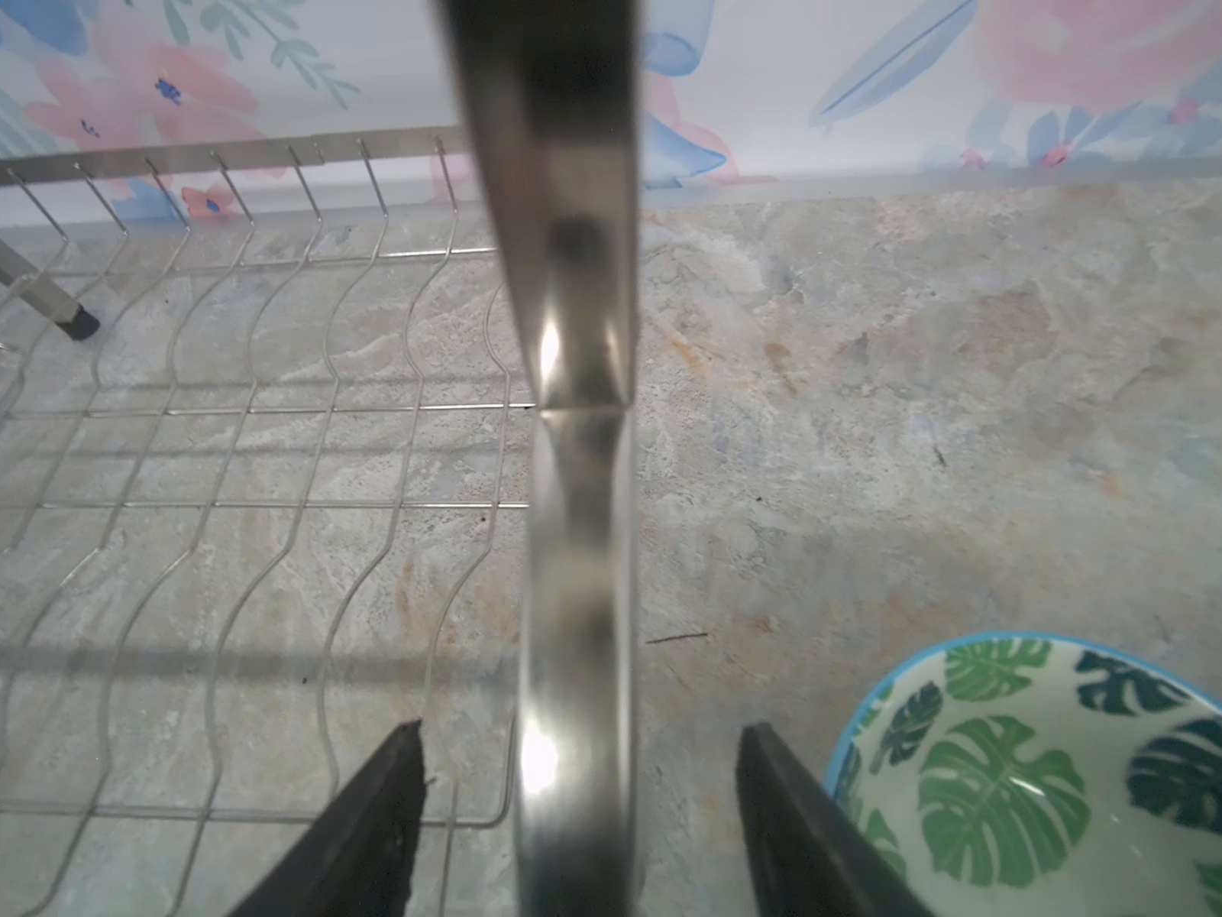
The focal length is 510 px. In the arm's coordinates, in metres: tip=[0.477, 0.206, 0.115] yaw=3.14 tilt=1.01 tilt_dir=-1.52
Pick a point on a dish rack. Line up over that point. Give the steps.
Dish rack: at (98, 701)
Spot straight below the gripper: (575, 751)
Error right in the image ≈ -0.198 m
Error up in the image ≈ 0.024 m
Image right, in the arm's axes = (cos(yaw), sin(yaw)) = (cos(3.14), sin(3.14)) = (-1.000, 0.002)
Image up, in the arm's axes = (-sin(yaw), cos(yaw)) = (-0.002, -1.000)
Move = error right * image right + error up * image up = -0.198 * (-1.000, 0.002) + 0.024 * (-0.002, -1.000) = (0.198, -0.024) m
New position = tip + move = (0.477, 0.206) + (0.198, -0.024) = (0.675, 0.182) m
Length of the move = sqrt(0.198^2 + (-0.024)^2) = 0.199 m
Already lined up (within 0.02 m)? 0.199 >= 0.02, so no
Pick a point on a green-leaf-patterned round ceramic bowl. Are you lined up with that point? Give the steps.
Green-leaf-patterned round ceramic bowl: at (1045, 781)
Spot straight below the gripper: (575, 751)
Error right in the image ≈ 0.133 m
Error up in the image ≈ -0.006 m
Image right, in the arm's axes = (cos(yaw), sin(yaw)) = (cos(3.14), sin(3.14)) = (-1.000, 0.002)
Image up, in the arm's axes = (-sin(yaw), cos(yaw)) = (-0.002, -1.000)
Move = error right * image right + error up * image up = 0.133 * (-1.000, 0.002) + (-0.006) * (-0.002, -1.000) = (-0.133, 0.006) m
New position = tip + move = (0.477, 0.206) + (-0.133, 0.006) = (0.344, 0.212) m
Length of the move = sqrt((-0.133)^2 + 0.006^2) = 0.133 m
Lined up (within 0.02 m)? 0.133 >= 0.02, so no
